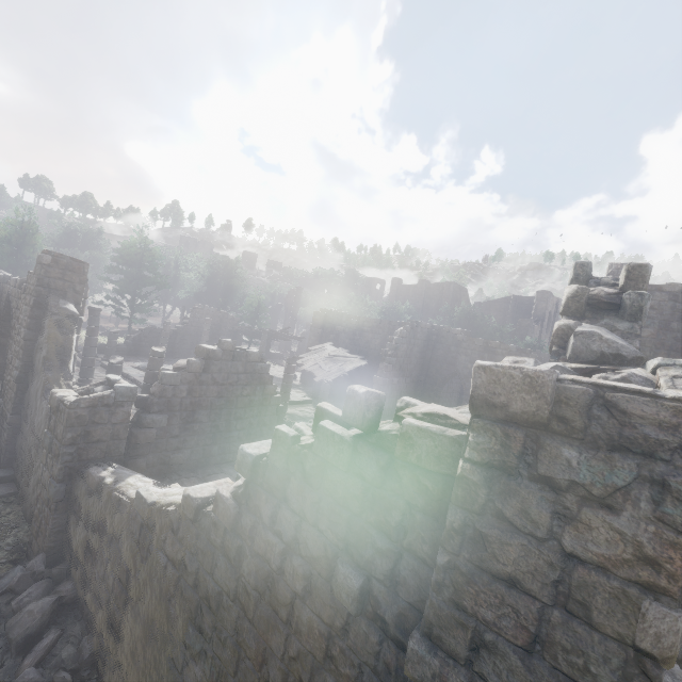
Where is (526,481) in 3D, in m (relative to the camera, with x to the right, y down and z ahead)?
(1.26, 0.95, 2.32)

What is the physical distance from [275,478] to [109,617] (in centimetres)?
549

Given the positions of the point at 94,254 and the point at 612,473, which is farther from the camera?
the point at 94,254

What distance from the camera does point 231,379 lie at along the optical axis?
1150 centimetres

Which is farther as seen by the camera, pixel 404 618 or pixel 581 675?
pixel 404 618

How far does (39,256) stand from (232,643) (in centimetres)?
1258

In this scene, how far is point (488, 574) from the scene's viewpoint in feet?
7.91

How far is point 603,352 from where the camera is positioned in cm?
307

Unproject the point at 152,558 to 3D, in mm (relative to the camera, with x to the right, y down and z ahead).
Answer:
(-3199, 3707, 5801)

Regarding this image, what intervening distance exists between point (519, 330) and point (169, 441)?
38.7 meters

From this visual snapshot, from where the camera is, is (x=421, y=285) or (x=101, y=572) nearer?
(x=101, y=572)

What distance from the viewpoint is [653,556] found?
75.5 inches

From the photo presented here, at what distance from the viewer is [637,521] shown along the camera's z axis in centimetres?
197

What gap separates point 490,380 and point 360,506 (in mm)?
1914

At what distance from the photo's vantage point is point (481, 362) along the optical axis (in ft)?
8.39

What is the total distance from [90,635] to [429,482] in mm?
8269

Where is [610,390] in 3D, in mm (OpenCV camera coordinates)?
(1647, 303, 2088)

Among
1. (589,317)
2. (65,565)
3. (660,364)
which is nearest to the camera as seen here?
(660,364)

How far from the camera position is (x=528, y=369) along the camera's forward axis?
92.7 inches

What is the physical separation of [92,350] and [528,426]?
19.8 meters

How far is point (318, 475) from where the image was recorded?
3.84 metres

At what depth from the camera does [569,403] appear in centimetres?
221

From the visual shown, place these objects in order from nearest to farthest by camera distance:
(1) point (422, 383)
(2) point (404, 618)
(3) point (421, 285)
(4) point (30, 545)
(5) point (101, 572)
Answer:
(2) point (404, 618) < (5) point (101, 572) < (4) point (30, 545) < (1) point (422, 383) < (3) point (421, 285)
